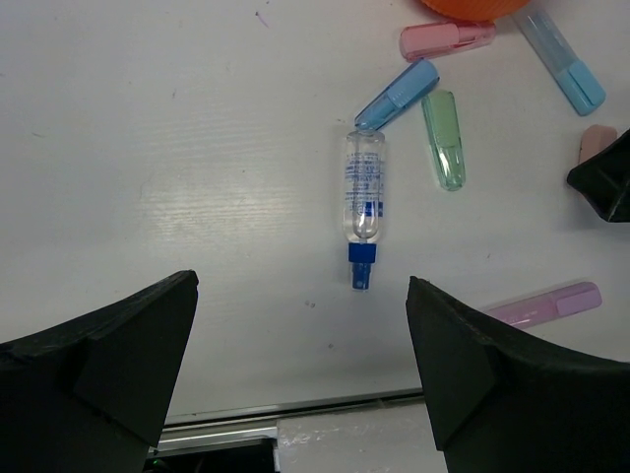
From the viewpoint of this photo, the surface at (536, 294) is 346 millimeters away.
Seen from the camera, the surface at (137, 34) lies at a depth of 322 millimeters.
In the real scene, the surface at (308, 150) and the surface at (536, 294) are separated by 241 millimeters, point to point.
